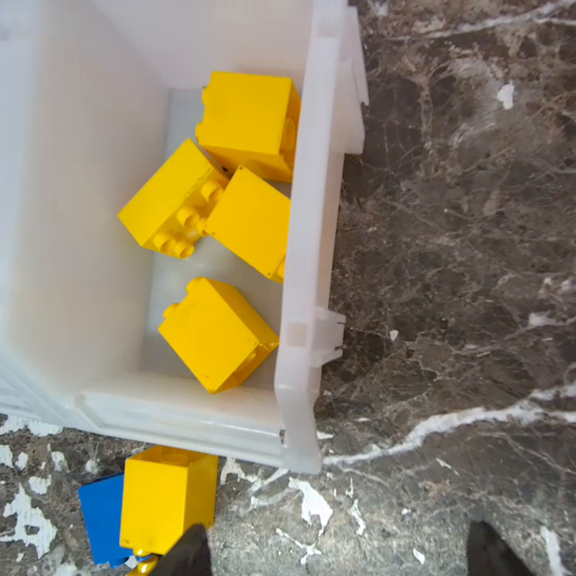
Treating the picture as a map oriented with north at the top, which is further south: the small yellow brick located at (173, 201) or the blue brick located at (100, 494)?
the blue brick
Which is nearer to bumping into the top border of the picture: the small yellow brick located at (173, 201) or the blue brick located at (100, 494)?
the small yellow brick
